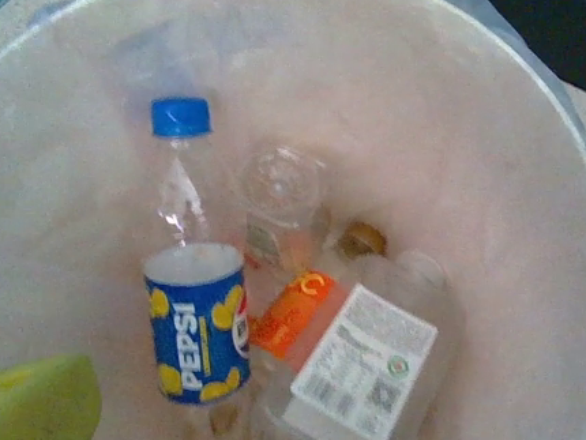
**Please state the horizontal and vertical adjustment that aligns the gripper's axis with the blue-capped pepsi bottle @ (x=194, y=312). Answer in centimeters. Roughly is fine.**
9 centimeters left, 12 centimeters down

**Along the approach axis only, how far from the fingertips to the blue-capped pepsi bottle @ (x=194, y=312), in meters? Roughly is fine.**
0.16 meters

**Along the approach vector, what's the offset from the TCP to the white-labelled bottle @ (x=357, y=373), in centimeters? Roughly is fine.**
16 centimeters

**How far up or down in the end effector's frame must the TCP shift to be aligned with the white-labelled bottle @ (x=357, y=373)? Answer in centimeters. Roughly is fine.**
17 centimeters down

